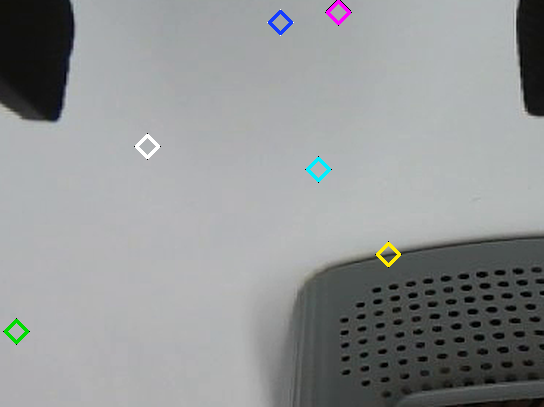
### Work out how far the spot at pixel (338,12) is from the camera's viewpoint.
The depth is 0.387 m.

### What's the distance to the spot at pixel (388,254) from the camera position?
Depth: 0.480 m.

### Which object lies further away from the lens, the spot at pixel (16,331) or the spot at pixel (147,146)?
Farther: the spot at pixel (16,331)

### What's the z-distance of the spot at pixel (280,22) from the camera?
Roughly 0.392 m from the viewpoint.

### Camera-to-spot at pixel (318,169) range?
Estimated at 0.444 m.

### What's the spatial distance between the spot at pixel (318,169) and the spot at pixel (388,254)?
roughly 0.082 m

